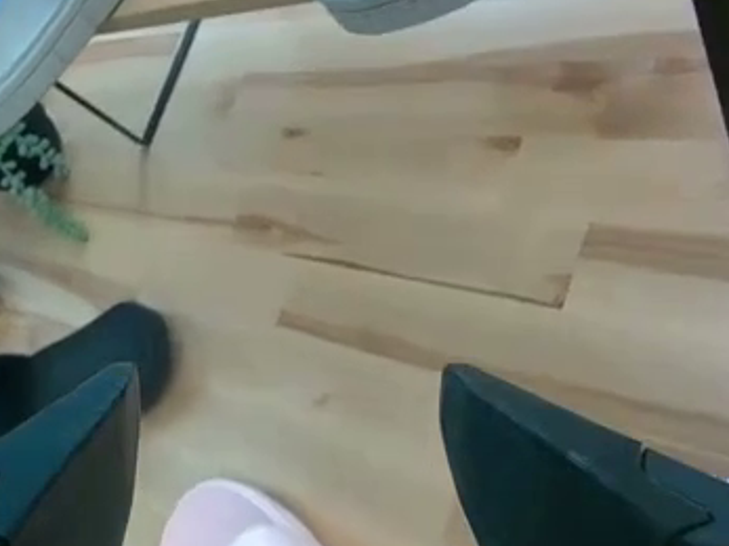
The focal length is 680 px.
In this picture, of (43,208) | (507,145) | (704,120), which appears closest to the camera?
(704,120)

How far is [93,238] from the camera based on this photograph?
52.6cm

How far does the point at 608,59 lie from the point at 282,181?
7.78 inches

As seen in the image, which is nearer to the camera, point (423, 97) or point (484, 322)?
point (484, 322)

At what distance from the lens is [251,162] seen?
0.469 meters

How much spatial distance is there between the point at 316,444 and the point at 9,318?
13.16 inches

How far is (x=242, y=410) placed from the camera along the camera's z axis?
0.399m

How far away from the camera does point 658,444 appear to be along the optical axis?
0.299m

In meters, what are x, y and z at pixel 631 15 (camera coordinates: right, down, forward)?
(0.133, -0.131, 0.375)

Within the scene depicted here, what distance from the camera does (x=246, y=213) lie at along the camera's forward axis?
17.91 inches

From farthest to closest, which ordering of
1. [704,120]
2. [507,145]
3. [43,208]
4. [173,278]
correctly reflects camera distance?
[43,208], [173,278], [507,145], [704,120]

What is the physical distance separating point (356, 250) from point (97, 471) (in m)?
0.327

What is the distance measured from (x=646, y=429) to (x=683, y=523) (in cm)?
25.7

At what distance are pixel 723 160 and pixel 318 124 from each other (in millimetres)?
227

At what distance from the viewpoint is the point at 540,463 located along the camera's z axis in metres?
0.081

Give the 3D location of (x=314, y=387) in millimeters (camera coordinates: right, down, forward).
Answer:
(-29, 64, 382)

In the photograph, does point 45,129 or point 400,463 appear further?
point 45,129

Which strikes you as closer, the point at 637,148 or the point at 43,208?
the point at 637,148

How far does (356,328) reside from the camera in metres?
0.383

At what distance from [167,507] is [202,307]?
128 millimetres

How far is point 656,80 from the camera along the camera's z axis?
0.357 m

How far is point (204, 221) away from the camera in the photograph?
47.1 cm

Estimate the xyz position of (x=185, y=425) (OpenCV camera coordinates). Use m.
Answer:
(-0.112, 0.095, 0.414)
